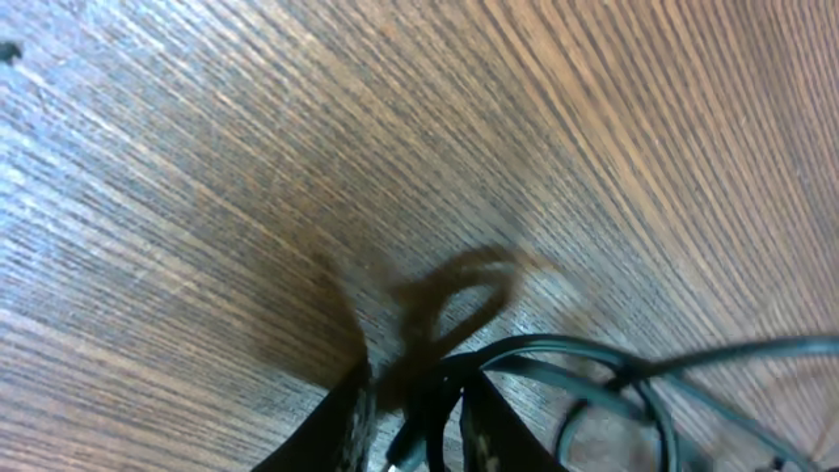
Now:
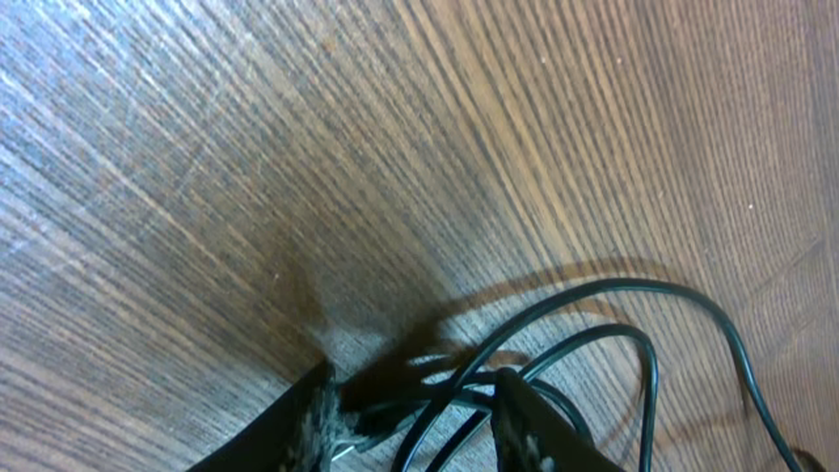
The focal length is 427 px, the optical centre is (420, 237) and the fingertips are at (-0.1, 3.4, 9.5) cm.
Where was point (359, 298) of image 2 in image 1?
[445, 275]
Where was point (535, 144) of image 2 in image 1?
[604, 92]
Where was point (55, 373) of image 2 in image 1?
[190, 383]
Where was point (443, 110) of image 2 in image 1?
[507, 74]
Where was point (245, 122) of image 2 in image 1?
[318, 123]
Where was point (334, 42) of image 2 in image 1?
[392, 26]
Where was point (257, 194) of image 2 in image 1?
[339, 192]
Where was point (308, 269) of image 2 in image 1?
[395, 255]
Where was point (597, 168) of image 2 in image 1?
[671, 105]
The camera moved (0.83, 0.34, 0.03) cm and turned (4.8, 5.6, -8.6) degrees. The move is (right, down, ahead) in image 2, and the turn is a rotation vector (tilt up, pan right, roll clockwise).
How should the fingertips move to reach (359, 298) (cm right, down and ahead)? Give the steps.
Match in image 1: (445, 275)
Lens distortion: small
With the camera's turn undone = (445, 275) rotated by (-4.8, -5.6, 8.6) degrees = (395, 312)
Disparity in x = 395 − 359 = 36 px
Pixels from centre = 395 − 420 = -25 px
Depth = (focal length × move right − pixels from centre × move ahead) / disparity = (427 × 0.83 − (-25) × 0.03) / 36 = (354.41 − (-0.75)) / 36 = 355.16 / 36 = 9.9 cm
Right of the camera = (x − centre x) × depth / focal length = (359 − 420) × 9.9 / 427 = -1.4 cm
Down from the camera = (y − centre y) × depth / focal length = (298 − 237) × 9.9 / 427 = 1.4 cm
Offset = (right, down, depth) − fingertips = (-1.4, 1.4, 9.9) − (-0.1, 3.4, 9.5) = (-1.3, -2.0, 0.4) cm
Between the fingers? maybe
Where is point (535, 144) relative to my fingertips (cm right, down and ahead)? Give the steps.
Match in image 1: (604, 92)
Lens distortion: small
With the camera's turn undone = (604, 92) rotated by (-4.8, -5.6, 8.6) degrees = (569, 160)
Disparity in x = 569 − 535 = 34 px
Pixels from centre = 569 − 420 = 149 px
Depth = (focal length × move right − pixels from centre × move ahead) / disparity = (427 × 0.83 − 149 × 0.03) / 34 = (354.41 − 4.47) / 34 = 349.94 / 34 = 10.3 cm
Right of the camera = (x − centre x) × depth / focal length = (535 − 420) × 10.3 / 427 = 2.8 cm
Down from the camera = (y − centre y) × depth / focal length = (144 − 237) × 10.3 / 427 = -2.2 cm
Offset = (right, down, depth) − fingertips = (2.8, -2.2, 10.3) − (-0.1, 3.4, 9.5) = (2.9, -5.6, 0.8) cm
Between the fingers? no
